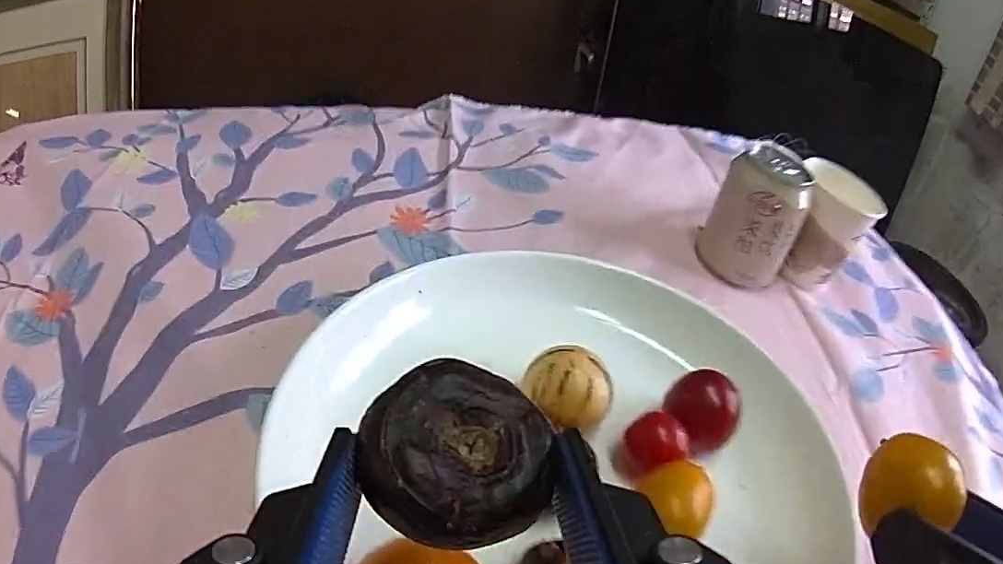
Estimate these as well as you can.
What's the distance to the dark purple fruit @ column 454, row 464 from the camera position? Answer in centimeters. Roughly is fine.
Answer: 11 cm
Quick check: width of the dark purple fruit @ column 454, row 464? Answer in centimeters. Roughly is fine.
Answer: 4 cm
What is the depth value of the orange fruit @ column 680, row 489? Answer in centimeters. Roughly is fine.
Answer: 19 cm
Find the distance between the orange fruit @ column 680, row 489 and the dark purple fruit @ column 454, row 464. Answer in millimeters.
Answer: 128 mm
